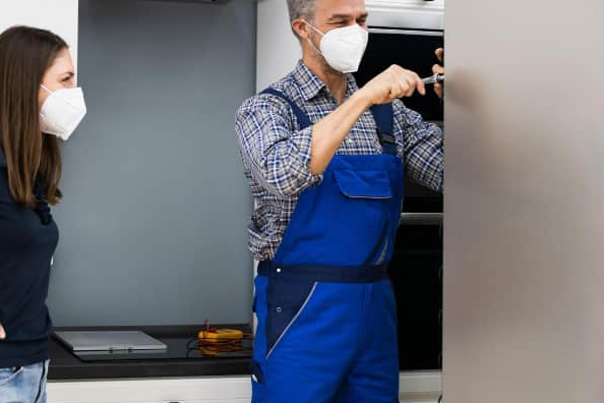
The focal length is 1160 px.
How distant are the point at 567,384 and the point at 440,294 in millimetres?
1103

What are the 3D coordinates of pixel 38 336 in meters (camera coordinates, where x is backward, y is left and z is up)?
(-2.12, 0.48, -0.25)

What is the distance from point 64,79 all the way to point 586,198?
1.00 m

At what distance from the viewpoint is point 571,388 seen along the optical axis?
1.96m

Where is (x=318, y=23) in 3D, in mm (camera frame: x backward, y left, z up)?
(-2692, -39, 414)

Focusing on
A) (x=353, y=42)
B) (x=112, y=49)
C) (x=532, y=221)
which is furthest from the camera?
(x=112, y=49)

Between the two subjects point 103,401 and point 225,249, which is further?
point 225,249

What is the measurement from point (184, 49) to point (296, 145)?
1.12 m

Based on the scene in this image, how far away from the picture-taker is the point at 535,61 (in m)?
2.01

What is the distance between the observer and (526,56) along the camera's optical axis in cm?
203

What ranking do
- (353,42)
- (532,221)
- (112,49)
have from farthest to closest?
(112,49) > (353,42) > (532,221)

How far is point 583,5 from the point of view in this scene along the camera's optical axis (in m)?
1.91

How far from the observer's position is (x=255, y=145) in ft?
8.35

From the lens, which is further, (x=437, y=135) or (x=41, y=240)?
(x=437, y=135)

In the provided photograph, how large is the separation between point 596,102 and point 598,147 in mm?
73

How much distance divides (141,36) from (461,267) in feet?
5.03

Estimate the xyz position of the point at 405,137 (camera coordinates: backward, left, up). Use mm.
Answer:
(-2823, -252, 155)

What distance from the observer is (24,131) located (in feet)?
6.81

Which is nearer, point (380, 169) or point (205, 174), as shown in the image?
point (380, 169)

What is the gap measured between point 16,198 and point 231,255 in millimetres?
1486

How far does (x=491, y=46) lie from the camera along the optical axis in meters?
2.12

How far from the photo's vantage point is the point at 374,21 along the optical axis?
300 cm

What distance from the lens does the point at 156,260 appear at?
3.44 meters
